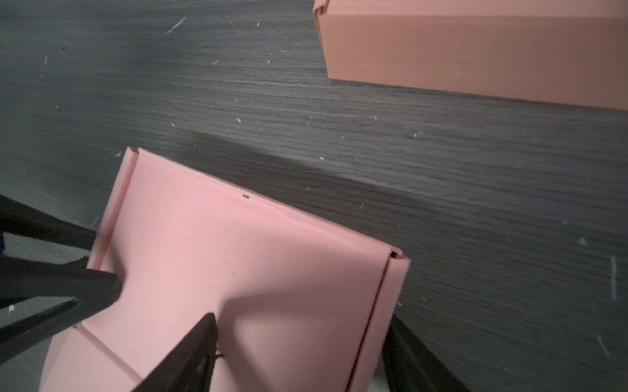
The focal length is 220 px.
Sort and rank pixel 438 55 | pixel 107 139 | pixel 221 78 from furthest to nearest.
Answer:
1. pixel 107 139
2. pixel 221 78
3. pixel 438 55

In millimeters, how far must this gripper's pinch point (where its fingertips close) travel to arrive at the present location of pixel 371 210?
67

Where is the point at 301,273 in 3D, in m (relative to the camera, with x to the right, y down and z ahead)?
(0.000, 0.029, 0.088)

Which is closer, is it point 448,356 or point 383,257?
point 383,257

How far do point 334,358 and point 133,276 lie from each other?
0.108m

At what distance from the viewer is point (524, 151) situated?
0.107 meters

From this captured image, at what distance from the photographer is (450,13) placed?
0.085 metres

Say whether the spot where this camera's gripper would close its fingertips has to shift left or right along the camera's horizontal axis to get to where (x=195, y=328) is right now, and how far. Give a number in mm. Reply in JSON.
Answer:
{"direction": "left", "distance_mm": 37}

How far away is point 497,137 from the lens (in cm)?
11.1

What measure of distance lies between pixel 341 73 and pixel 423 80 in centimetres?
4.5

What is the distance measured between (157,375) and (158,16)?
0.260 metres

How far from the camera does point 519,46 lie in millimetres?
88

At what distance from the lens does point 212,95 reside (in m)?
0.169

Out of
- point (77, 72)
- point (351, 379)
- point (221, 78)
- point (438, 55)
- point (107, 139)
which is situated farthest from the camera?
point (77, 72)

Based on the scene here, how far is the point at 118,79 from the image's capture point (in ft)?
0.675

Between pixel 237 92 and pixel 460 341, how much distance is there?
19.3 centimetres

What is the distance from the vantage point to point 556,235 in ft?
0.326

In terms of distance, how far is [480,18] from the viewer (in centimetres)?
8.3

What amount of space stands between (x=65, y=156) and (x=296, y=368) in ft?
0.922

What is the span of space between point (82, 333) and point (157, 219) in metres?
0.075

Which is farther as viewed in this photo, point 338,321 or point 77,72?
point 77,72

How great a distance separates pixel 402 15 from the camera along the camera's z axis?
0.090m

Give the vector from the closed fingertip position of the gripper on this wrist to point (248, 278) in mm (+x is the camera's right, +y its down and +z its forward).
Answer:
(-22, -18, 1)

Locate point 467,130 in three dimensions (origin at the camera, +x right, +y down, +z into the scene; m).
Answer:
(0.088, -0.033, 0.115)

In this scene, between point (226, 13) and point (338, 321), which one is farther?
point (226, 13)

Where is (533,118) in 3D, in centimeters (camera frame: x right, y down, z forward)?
(11.4, -3.6, 10.7)

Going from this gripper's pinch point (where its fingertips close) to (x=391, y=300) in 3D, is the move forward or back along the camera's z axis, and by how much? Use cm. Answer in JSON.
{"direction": "back", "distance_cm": 1.7}
